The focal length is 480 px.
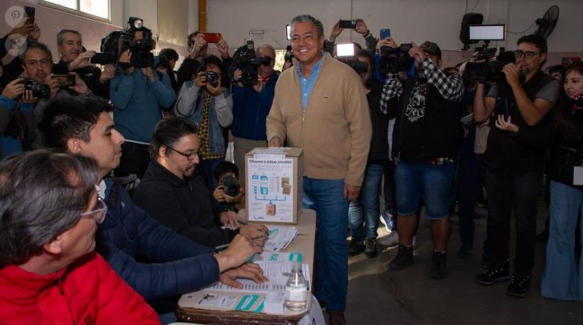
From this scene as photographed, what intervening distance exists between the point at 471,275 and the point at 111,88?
2.99 meters

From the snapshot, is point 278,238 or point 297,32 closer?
point 278,238

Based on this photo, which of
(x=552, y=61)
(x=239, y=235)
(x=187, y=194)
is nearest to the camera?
(x=239, y=235)

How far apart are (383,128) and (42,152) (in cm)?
296

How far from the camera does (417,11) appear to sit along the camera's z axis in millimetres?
9680

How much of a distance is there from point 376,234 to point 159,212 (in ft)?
7.79

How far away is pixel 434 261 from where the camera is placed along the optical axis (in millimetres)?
3445

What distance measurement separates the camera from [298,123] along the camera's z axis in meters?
2.65

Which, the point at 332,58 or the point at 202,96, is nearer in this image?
the point at 332,58

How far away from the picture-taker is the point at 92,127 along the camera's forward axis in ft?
5.46

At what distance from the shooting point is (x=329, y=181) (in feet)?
8.63

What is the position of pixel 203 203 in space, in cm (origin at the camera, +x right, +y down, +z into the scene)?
(-44, 20, 237)

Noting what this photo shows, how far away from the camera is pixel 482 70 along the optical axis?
9.98ft

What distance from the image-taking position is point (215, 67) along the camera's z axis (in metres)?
3.84

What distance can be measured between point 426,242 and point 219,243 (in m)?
2.61

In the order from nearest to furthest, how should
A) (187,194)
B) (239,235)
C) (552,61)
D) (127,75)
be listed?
1. (239,235)
2. (187,194)
3. (127,75)
4. (552,61)

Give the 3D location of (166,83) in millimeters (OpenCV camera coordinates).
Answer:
(-1002, -637, 3846)

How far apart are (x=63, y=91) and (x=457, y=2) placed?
27.7ft

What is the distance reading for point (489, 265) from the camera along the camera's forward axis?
3.35 meters

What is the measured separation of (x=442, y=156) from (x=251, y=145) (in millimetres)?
1557

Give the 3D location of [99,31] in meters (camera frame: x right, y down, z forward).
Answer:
(-2.23, -1.52, 5.57)

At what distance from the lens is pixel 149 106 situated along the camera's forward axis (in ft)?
12.1
